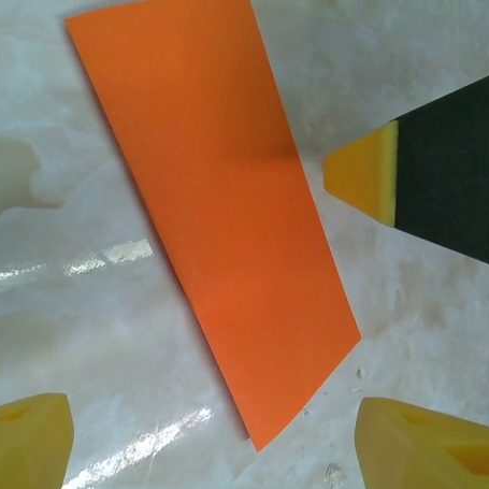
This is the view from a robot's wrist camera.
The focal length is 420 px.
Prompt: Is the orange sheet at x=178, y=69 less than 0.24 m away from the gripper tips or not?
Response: Yes.

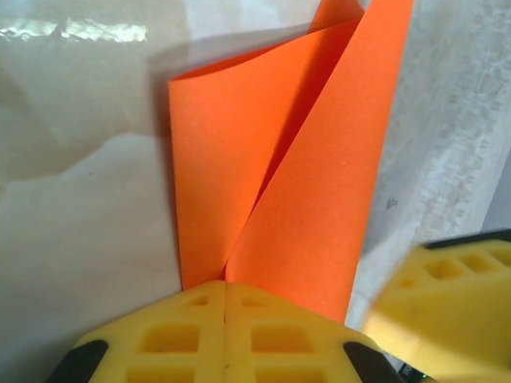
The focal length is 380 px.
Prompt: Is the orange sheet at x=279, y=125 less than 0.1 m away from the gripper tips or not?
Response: Yes.

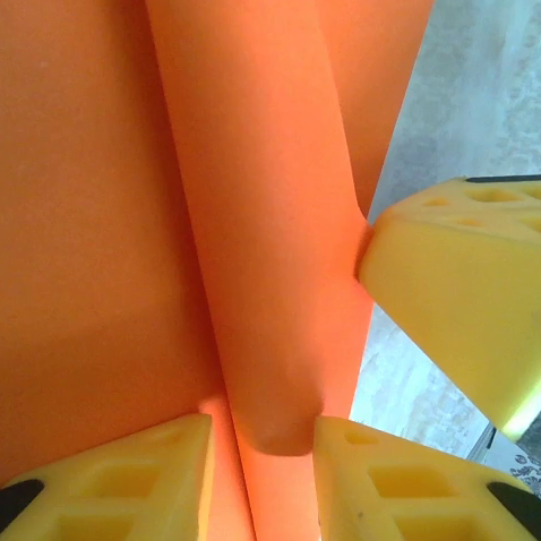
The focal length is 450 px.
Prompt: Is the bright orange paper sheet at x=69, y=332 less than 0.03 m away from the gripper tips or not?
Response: No.

